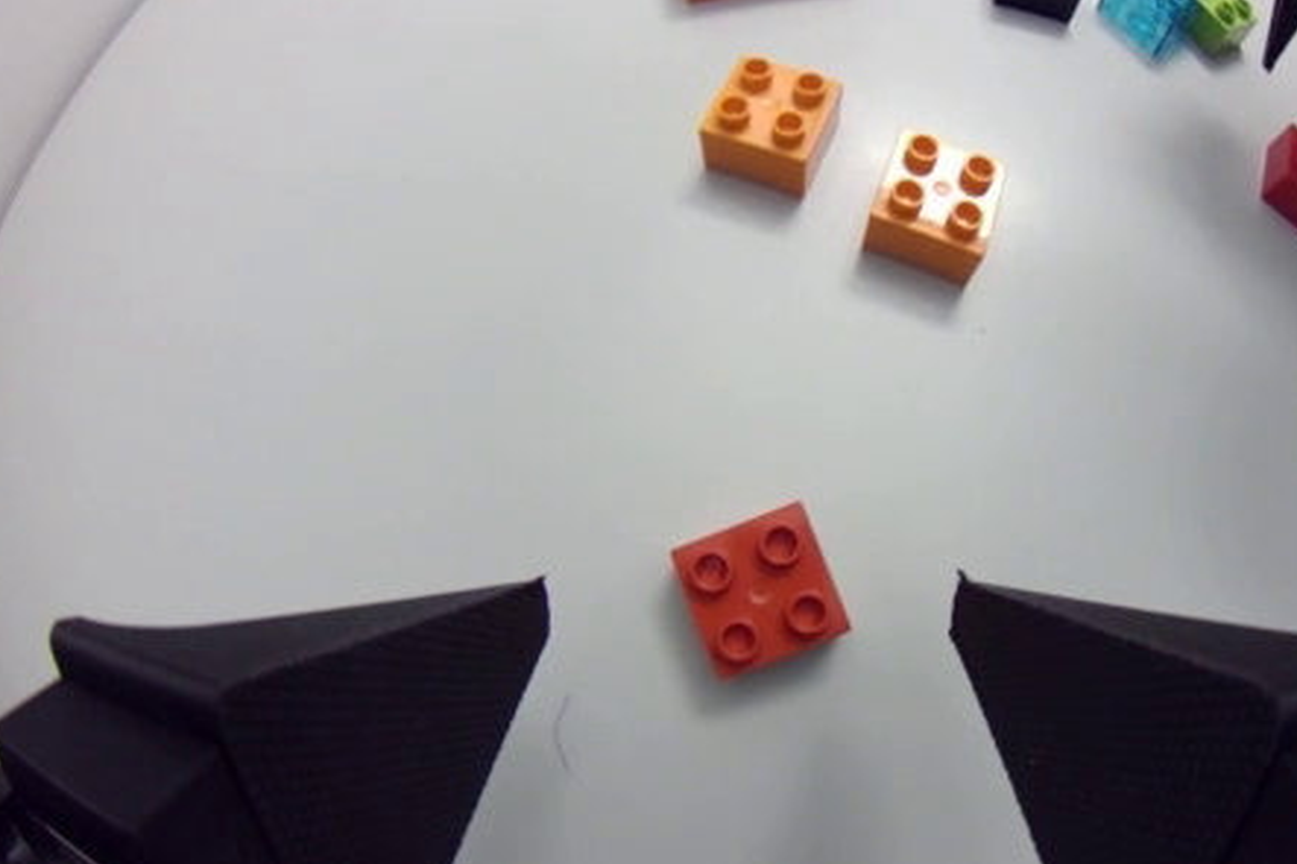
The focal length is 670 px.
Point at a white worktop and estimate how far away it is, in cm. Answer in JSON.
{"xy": [279, 329], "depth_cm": 18.2}
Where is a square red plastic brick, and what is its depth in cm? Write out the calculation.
Pixel: (762, 584)
Endpoints: (733, 524), (786, 660)
Apparent size = √((786 - 733)² + (660 - 524)²) = 146 px
True size ≈ 3.2 cm
Distance from the camera = focal length × true size / apparent size = 670 × 3.2 / 146 = 14.7 cm
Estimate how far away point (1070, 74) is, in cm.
19.1
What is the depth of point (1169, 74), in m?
0.191
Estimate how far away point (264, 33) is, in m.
0.222
